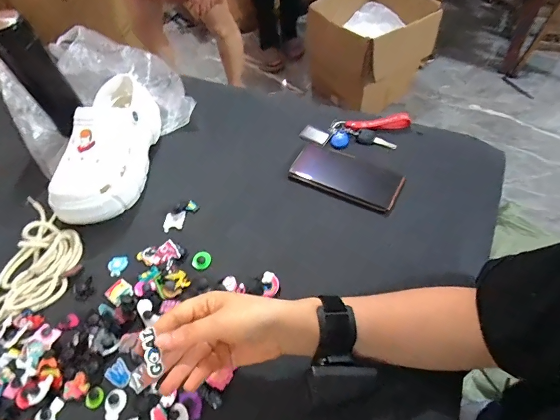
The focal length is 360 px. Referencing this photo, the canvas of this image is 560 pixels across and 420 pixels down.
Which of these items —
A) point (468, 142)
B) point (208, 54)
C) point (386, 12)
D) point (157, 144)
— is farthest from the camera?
point (208, 54)

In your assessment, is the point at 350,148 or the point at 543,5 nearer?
the point at 350,148

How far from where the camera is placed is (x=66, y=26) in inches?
61.84

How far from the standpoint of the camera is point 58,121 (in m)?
0.618

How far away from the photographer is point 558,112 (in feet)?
6.029

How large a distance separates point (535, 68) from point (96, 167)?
7.588ft

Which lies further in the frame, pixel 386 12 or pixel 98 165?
pixel 386 12

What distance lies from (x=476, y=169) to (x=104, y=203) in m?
0.548

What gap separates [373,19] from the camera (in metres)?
1.777

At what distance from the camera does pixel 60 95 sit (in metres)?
0.581

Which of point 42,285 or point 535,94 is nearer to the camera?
point 42,285

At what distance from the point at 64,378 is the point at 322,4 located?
1960 mm

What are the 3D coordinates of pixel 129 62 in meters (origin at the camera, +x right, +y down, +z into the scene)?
(-0.281, -0.275, 0.663)

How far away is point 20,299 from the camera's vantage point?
458 mm

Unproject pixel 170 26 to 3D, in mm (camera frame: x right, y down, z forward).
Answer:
(-723, -1211, 2347)

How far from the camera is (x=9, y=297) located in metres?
0.462

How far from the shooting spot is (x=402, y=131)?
56.8 cm

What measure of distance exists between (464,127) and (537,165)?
34.4 centimetres

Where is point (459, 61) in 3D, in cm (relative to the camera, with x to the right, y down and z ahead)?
(94.5, -78.3, 186.8)

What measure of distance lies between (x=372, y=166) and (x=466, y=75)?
1682 mm

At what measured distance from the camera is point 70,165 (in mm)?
485

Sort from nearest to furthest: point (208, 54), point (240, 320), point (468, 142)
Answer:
point (240, 320), point (468, 142), point (208, 54)

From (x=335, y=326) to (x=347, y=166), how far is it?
0.930 ft
